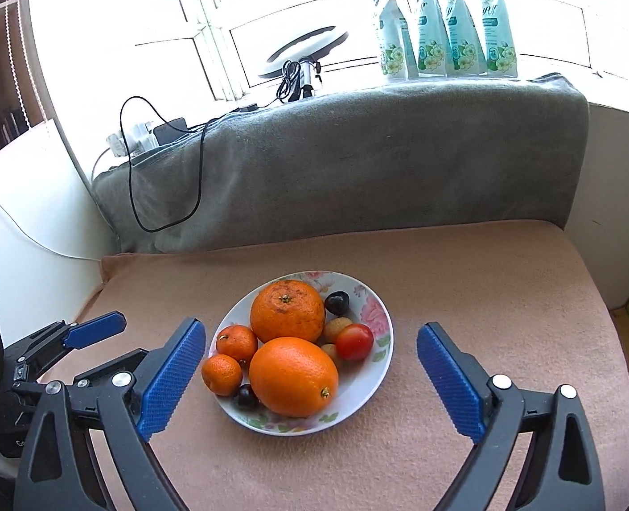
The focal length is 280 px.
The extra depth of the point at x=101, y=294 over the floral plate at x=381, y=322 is 21.9 cm.
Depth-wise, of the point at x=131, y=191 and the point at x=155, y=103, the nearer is the point at x=131, y=191.
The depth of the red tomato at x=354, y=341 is 21.7 cm.
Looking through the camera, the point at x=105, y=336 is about 17.1 cm away.
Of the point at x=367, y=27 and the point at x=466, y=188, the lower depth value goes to the point at x=466, y=188.
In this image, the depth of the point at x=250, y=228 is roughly 36.1 cm.
